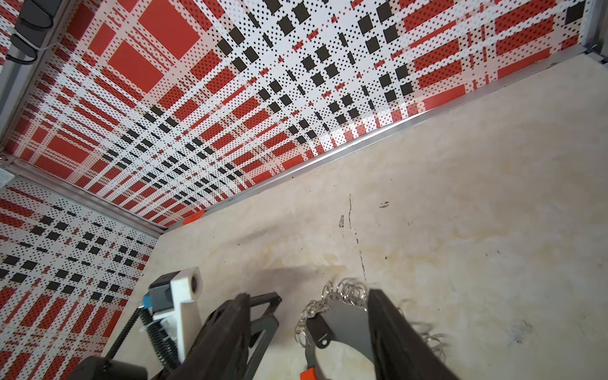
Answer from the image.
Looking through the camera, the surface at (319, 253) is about 36.8 cm away.
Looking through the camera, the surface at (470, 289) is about 23.2 cm away.
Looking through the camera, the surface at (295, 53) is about 38.3 cm away.
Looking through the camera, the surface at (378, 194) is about 36.2 cm away.
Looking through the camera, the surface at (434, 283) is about 25.4 cm away.
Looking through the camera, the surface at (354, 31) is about 35.1 cm away.
